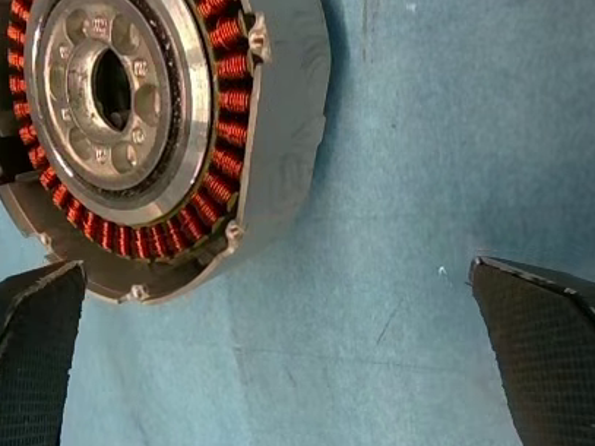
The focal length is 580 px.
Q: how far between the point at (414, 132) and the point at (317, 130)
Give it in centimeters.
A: about 1.9 centimeters
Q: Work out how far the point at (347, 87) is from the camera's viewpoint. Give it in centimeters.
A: about 12.2 centimeters
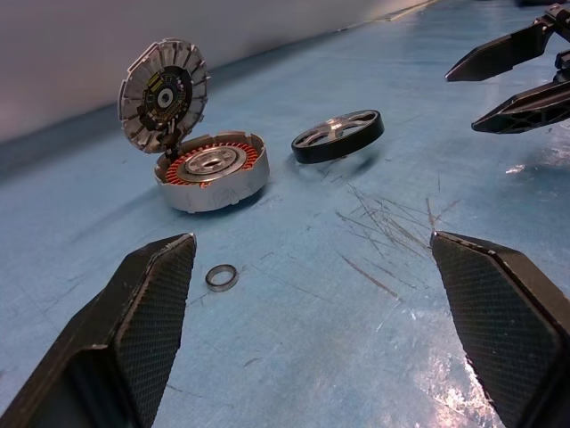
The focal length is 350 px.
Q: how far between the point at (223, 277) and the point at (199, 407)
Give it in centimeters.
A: about 7.9 centimeters
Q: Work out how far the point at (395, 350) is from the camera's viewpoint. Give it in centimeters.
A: about 16.3 centimeters
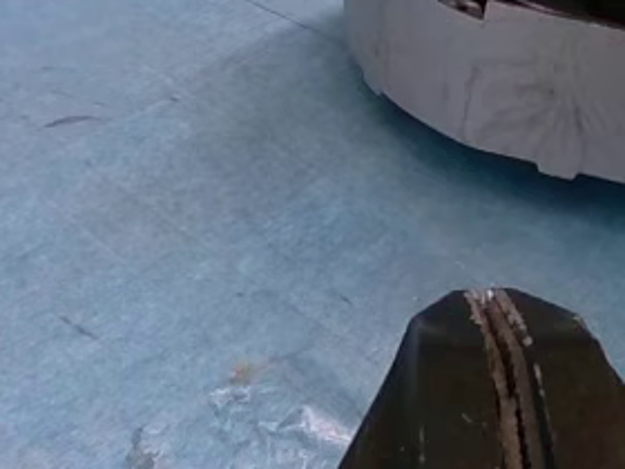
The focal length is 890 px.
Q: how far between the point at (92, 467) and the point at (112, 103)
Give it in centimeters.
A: about 7.3 centimeters
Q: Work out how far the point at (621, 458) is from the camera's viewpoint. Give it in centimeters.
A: about 6.5 centimeters
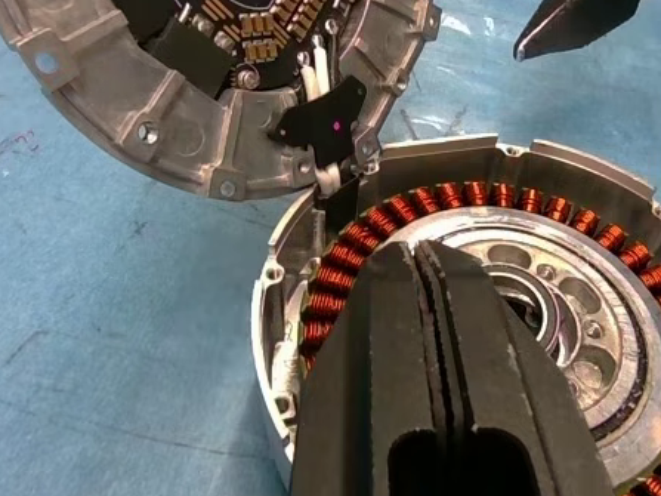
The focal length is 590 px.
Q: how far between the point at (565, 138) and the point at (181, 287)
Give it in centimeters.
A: about 12.8 centimeters
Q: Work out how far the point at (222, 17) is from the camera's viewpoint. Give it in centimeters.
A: about 10.2 centimeters
